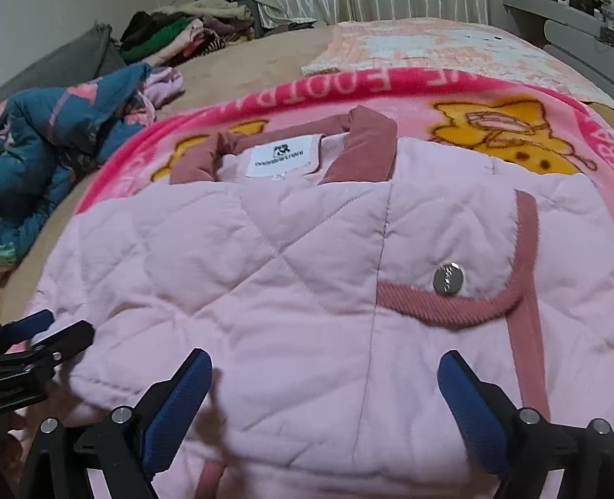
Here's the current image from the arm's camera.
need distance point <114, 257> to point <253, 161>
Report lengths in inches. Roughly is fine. It's about 7 inches.
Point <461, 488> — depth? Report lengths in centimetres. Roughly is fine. I'd estimate 8 centimetres.
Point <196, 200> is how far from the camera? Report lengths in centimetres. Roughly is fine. It's about 18 centimetres away.
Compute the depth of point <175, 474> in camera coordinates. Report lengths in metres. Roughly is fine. About 0.12 metres.
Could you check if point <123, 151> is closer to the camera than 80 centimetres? Yes.
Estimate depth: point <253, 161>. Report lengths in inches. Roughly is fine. I'd say 12 inches.
